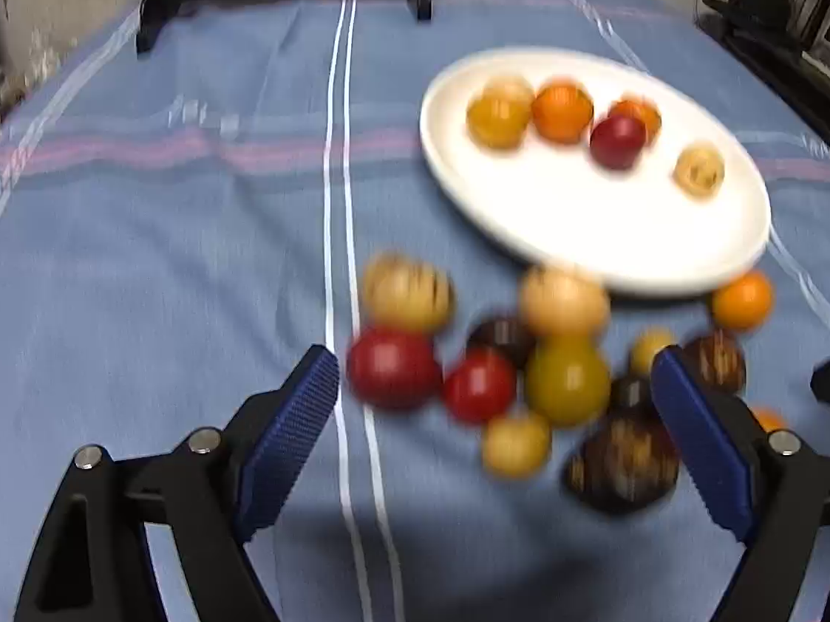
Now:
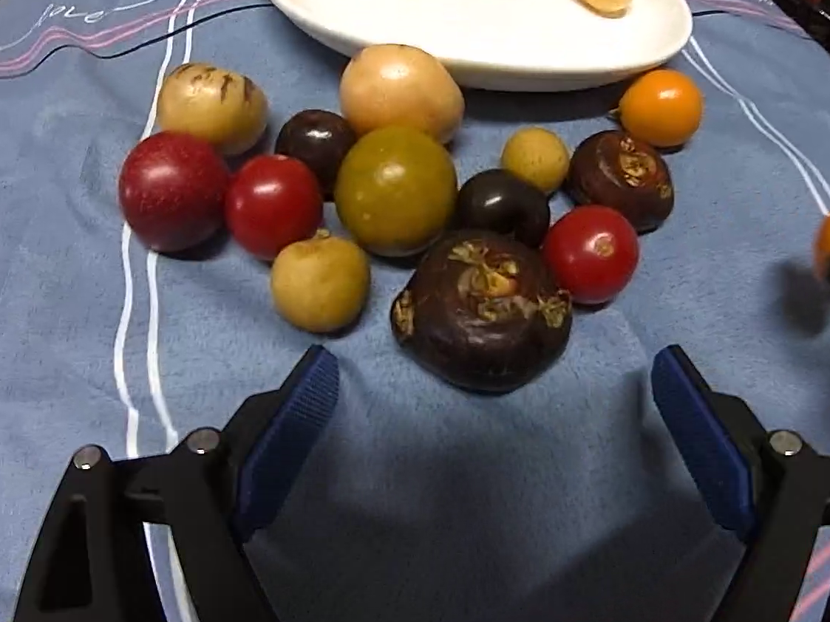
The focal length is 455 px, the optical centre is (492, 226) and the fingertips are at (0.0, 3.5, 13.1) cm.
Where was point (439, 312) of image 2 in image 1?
[605, 473]
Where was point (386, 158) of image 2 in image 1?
[570, 369]
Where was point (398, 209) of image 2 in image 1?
[577, 403]
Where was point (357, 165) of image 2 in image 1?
[544, 366]
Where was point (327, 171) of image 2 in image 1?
[514, 360]
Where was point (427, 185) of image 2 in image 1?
[596, 386]
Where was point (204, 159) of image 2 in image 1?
[420, 348]
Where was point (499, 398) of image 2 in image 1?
[626, 518]
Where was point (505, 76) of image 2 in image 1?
[634, 283]
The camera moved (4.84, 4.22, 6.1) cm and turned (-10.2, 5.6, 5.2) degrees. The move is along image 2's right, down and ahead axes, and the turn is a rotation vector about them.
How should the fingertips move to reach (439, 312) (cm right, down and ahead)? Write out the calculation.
In image 1: (605, 473)
Lens distortion: too large to triangulate
Depth by eye ≈ 11.1 cm
Right of the camera = (x - centre x) × depth / focal length = (439 - 492) × 11.1 / 455 = -1.3 cm
Down from the camera = (y - centre y) × depth / focal length = (312 - 226) × 11.1 / 455 = 2.1 cm
From the fingertips = (right, down, depth) - fingertips = (-1.3, 2.1, 11.1) - (0.0, 3.5, 13.1) = (-1.3, -1.4, -2.0) cm
Would closing now pinch that exact spot? maybe
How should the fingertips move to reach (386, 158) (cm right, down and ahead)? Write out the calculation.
In image 1: (570, 369)
Lens distortion: small
With the camera's turn undone = (570, 369) rotated by (10.2, -5.6, -5.2) degrees = (531, 277)
Shift in x = 531 - 386 = 145 px
Pixels from centre = 531 - 492 = 39 px
Depth = (focal length × move right - pixels from centre × move ahead) / shift = (455 × 4.84 - 39 × 6.1) / 145 = (2202.2 - 237.9) / 145 = 1964.3 / 145 = 13.5 cm
Right of the camera = (x - centre x) × depth / focal length = (386 - 492) × 13.5 / 455 = -3.1 cm
Down from the camera = (y - centre y) × depth / focal length = (158 - 226) × 13.5 / 455 = -2.0 cm
From the fingertips = (right, down, depth) - fingertips = (-3.1, -2.0, 13.5) - (0.0, 3.5, 13.1) = (-3.1, -5.5, 0.4) cm
Would closing now pinch that exact spot? no
